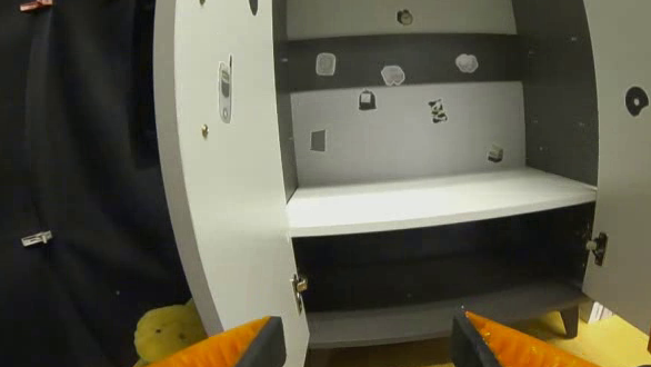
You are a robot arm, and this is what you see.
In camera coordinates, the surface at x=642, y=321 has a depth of 30.3 centimeters.
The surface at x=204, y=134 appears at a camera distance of 21.7 centimeters.
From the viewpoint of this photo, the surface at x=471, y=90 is 68.6 centimeters away.
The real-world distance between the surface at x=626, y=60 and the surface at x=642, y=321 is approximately 41.1 centimeters.
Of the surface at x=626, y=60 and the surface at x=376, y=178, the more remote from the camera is the surface at x=376, y=178.
